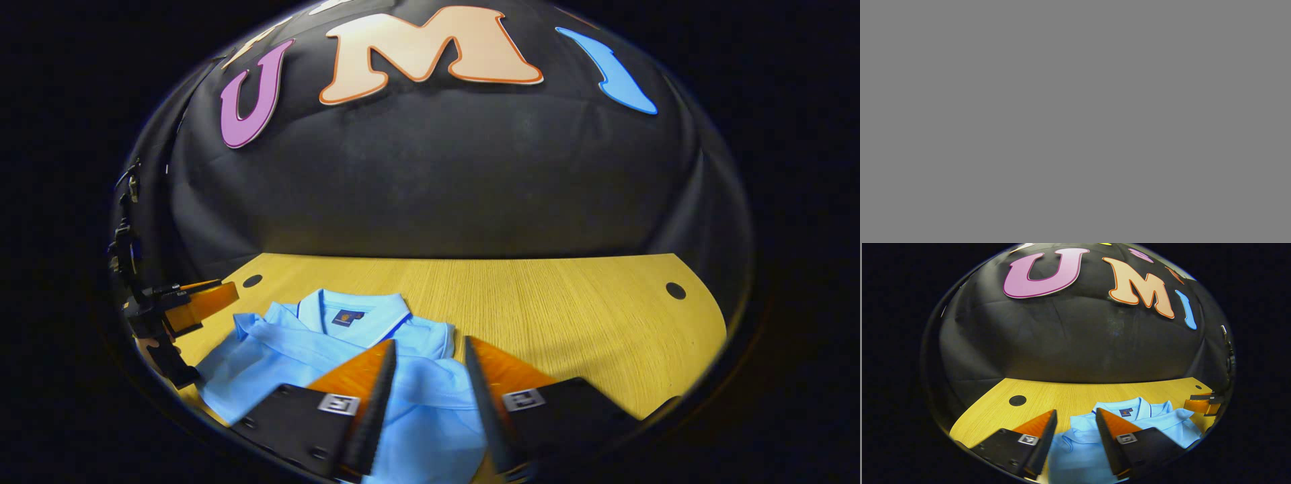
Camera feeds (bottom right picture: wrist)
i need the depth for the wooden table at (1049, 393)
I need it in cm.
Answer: around 32.0 cm
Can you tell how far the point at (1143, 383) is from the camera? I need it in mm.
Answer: around 389 mm
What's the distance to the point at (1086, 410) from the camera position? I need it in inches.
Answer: around 10.2 in
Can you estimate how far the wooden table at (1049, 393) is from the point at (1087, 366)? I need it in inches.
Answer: around 6.3 in
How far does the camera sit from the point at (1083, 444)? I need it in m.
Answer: around 0.149 m
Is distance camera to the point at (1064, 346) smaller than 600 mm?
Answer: yes
